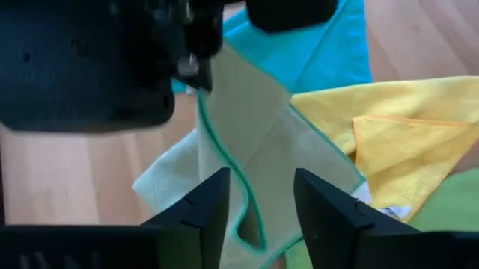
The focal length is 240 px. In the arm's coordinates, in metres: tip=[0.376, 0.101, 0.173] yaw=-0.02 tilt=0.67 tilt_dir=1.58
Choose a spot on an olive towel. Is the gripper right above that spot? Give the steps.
Olive towel: at (281, 160)
Spot straight below the gripper: (255, 201)
Error right in the picture: about 0.032 m
Error up in the picture: about 0.048 m
Picture right, in the arm's axes = (cos(yaw), sin(yaw)) = (cos(-0.02), sin(-0.02)) = (1.000, -0.020)
Picture up, in the arm's axes = (-sin(yaw), cos(yaw)) = (0.020, 1.000)
Move = error right * picture right + error up * picture up = 0.032 * (1.000, -0.020) + 0.048 * (0.020, 1.000) = (0.033, 0.047) m
Goal = tip + move = (0.376, 0.101) + (0.033, 0.047) = (0.409, 0.148) m
Distance to move = sqrt(0.033^2 + 0.047^2) = 0.057 m
Lined up (within 0.02 m)? 0.057 >= 0.02, so no
